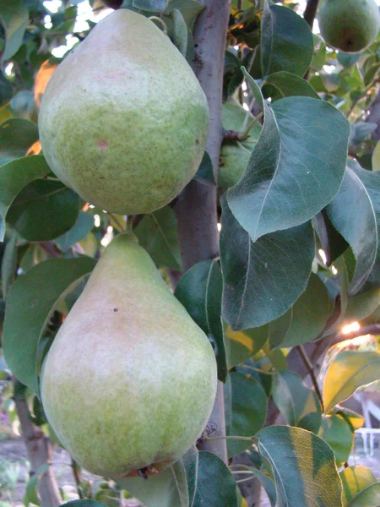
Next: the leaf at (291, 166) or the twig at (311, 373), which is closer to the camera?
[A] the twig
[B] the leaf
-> B
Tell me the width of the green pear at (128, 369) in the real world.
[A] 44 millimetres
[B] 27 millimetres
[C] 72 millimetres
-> C
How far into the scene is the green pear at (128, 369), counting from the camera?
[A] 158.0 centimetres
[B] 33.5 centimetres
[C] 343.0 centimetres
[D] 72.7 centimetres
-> B
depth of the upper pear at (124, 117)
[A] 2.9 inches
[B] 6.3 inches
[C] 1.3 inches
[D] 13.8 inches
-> D
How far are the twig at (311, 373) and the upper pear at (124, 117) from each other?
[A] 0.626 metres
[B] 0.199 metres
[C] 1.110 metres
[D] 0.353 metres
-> D
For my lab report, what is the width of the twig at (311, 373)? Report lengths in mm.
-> 3 millimetres
